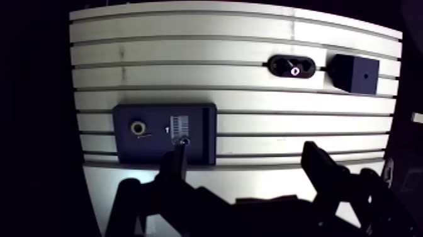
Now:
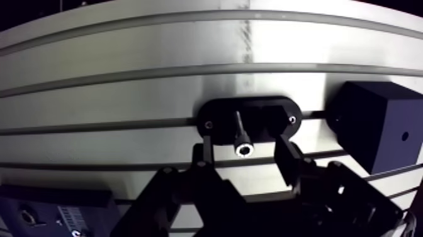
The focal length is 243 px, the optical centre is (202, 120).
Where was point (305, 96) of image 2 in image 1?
[317, 58]
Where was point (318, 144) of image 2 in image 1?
[323, 84]
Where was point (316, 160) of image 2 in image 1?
[323, 95]
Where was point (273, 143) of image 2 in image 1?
[303, 79]
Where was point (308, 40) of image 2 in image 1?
[318, 33]
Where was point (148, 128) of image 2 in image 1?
[244, 66]
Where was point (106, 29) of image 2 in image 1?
[229, 15]
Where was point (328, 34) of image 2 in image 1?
[327, 31]
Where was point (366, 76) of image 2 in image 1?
[347, 53]
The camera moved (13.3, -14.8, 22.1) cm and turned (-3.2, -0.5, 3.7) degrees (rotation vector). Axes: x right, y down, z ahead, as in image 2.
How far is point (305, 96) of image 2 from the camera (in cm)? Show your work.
Match in image 1: (317, 58)
Lens distortion: too large to triangulate
Depth: about 22.9 cm
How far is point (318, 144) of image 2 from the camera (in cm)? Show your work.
Match in image 1: (323, 84)
Lens distortion: too large to triangulate
Depth: about 24.8 cm
